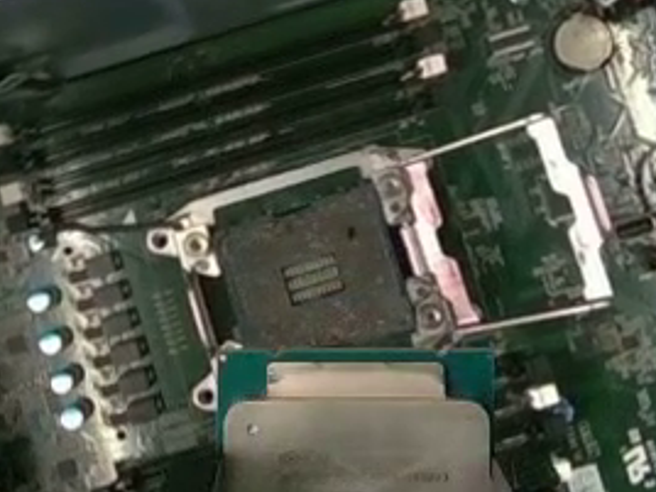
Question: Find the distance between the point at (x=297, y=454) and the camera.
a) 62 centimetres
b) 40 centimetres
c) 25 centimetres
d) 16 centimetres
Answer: d

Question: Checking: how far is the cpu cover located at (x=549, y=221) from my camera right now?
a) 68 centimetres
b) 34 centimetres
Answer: b

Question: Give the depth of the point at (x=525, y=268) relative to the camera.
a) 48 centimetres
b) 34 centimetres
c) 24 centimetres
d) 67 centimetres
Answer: b

